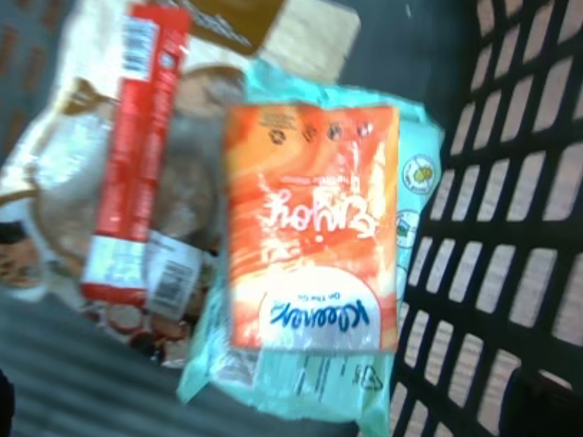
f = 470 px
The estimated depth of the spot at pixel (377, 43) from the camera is 0.266 m.
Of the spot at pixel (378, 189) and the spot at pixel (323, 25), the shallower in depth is the spot at pixel (378, 189).
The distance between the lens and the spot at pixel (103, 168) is 0.239 m.
